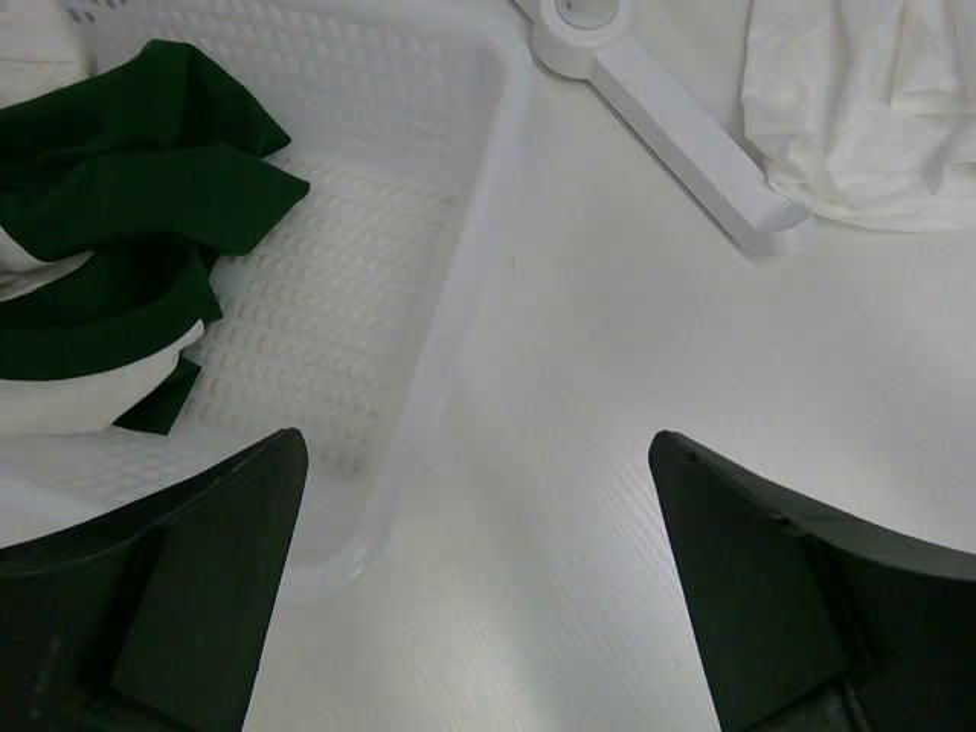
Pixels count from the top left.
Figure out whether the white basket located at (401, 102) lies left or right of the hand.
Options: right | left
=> left
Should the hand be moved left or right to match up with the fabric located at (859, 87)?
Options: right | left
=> right
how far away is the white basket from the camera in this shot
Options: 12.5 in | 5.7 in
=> 12.5 in
